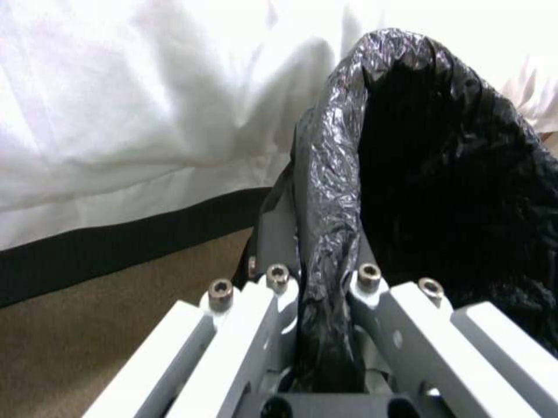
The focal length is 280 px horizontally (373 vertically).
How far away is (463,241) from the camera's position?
0.22 metres

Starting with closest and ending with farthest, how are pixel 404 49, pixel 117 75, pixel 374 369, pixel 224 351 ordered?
pixel 224 351 → pixel 374 369 → pixel 117 75 → pixel 404 49

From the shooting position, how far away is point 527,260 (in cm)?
20.3

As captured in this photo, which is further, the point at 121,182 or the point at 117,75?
the point at 121,182

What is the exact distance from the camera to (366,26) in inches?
7.28

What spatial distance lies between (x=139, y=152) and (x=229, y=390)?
0.11m

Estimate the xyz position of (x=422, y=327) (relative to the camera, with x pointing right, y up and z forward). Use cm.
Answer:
(3.6, -2.2, 7.0)

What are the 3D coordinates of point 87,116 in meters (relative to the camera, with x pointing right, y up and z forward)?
(-0.077, 0.027, 0.113)

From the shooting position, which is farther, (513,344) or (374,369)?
(374,369)

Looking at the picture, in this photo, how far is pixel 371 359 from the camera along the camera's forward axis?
8.8 cm

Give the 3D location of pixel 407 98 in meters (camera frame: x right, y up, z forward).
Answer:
(0.074, 0.046, 0.160)

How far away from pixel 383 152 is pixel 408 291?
12.4 cm

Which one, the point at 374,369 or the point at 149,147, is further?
the point at 149,147

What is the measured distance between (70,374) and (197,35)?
43.5 centimetres

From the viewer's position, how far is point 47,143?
0.366 ft

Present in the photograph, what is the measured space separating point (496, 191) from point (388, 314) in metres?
0.18

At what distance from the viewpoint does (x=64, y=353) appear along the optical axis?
39.5 centimetres

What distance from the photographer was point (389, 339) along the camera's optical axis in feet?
0.26

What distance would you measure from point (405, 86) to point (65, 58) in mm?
153

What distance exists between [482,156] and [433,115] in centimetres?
5.1

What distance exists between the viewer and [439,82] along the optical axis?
0.16 m

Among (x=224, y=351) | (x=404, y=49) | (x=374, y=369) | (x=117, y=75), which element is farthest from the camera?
(x=404, y=49)

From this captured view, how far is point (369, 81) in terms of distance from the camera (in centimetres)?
12.5
